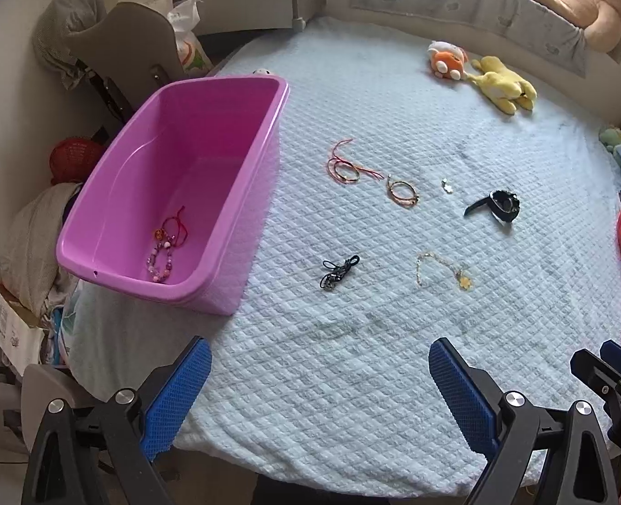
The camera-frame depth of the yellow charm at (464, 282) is 16.3 in.
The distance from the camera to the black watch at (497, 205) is 17.9 in.
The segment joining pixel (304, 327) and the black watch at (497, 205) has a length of 17.0 in.
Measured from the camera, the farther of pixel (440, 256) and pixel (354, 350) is pixel (440, 256).
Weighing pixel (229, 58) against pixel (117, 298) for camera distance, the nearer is pixel (117, 298).
